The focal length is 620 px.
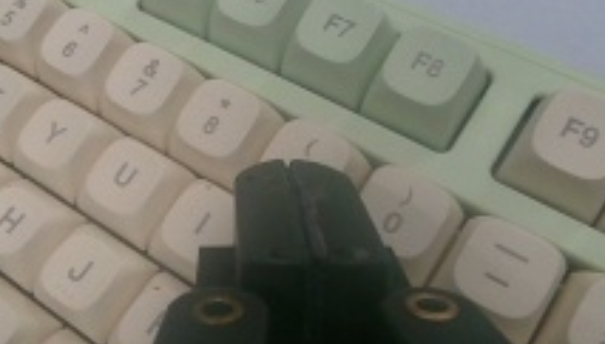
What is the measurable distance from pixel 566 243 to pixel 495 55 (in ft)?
0.130

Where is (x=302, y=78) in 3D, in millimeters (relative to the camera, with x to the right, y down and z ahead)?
(0, -18, 123)

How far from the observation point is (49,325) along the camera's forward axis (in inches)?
4.10

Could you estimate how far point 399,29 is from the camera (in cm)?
12.1

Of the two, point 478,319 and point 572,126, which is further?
point 572,126

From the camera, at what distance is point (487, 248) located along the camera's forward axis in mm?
100

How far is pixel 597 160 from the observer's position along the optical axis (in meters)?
0.103

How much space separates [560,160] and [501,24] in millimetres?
73

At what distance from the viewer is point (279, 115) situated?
0.122 meters

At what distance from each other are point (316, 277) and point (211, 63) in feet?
0.215

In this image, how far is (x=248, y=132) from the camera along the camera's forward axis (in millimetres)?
112

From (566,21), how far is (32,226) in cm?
13.9

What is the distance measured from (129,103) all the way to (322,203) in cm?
5.0

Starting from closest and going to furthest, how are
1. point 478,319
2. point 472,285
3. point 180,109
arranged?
point 478,319 → point 472,285 → point 180,109

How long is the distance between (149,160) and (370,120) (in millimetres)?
42

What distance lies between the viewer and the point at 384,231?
0.103 meters

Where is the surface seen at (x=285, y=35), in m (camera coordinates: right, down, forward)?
(-0.004, -0.026, 0.123)

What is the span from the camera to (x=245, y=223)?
84mm

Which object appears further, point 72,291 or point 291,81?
point 291,81

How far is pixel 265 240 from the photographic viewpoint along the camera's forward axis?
0.264ft

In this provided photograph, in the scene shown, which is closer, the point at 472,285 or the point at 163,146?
the point at 472,285

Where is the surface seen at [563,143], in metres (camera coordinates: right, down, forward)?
(0.042, -0.004, 0.106)

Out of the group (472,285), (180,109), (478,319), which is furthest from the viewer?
(180,109)
